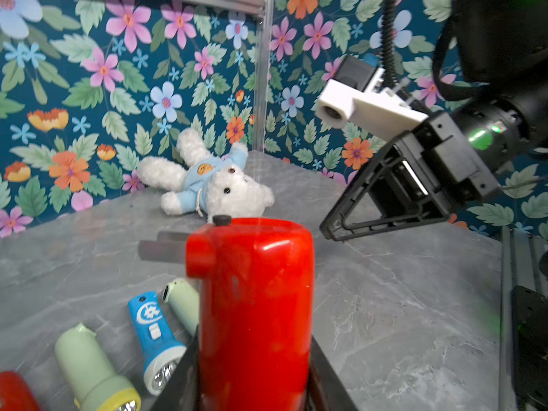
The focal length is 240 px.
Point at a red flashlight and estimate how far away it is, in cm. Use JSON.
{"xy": [251, 257], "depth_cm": 6.2}
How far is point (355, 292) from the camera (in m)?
0.373
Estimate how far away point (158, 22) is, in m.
0.522
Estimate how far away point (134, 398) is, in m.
0.220
